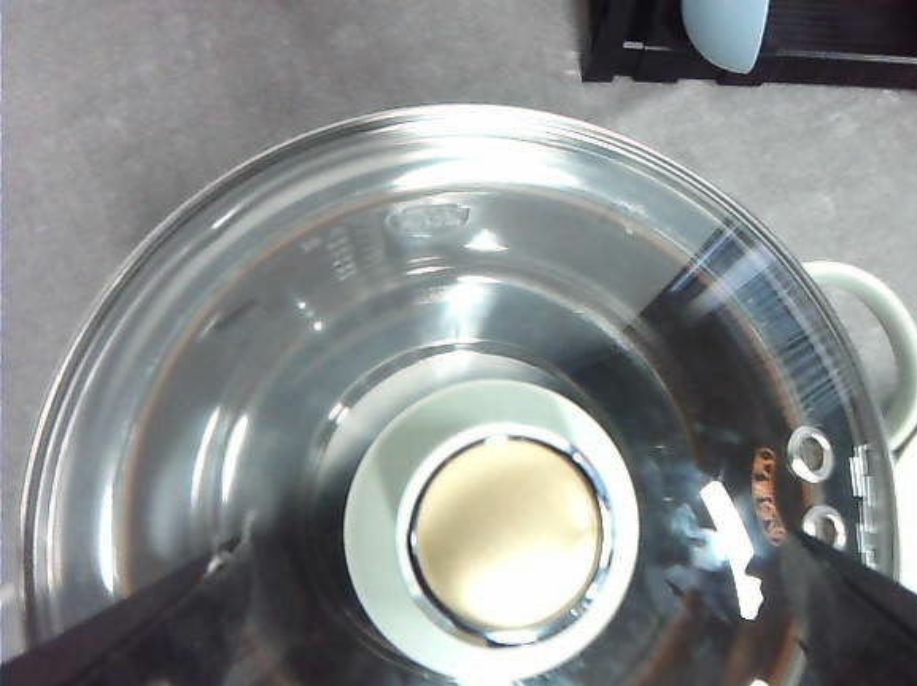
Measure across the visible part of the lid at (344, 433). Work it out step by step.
Physical span ≈ 23.6 cm
Endpoints: (40, 433), (881, 433)
Apparent span = 881 - 40 = 841 px
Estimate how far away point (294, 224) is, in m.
0.212
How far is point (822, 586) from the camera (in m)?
0.102
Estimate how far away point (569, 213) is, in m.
0.234
